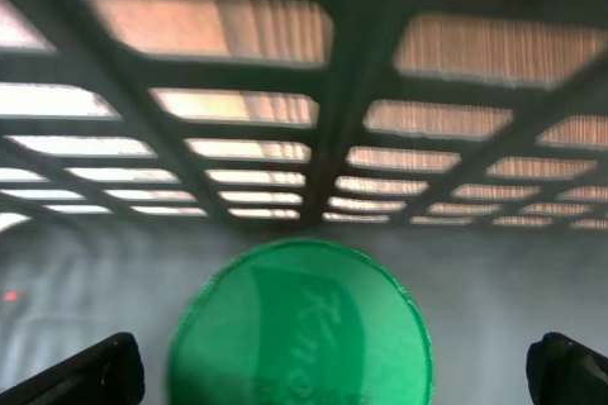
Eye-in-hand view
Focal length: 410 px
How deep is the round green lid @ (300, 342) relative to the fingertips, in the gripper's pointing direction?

10 mm

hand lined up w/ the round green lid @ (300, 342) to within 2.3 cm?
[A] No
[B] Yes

[B]

